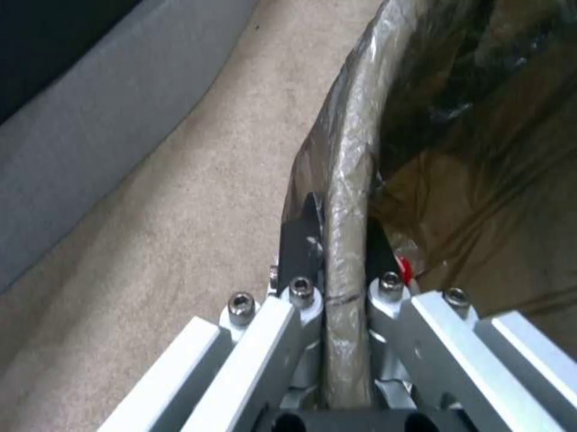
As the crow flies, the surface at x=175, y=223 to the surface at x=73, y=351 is 0.188 m.
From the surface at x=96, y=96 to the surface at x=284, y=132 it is 0.313 m.
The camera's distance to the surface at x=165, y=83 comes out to 0.550 m.
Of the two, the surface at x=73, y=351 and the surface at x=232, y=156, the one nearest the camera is the surface at x=73, y=351.
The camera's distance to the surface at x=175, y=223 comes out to 0.477 m.
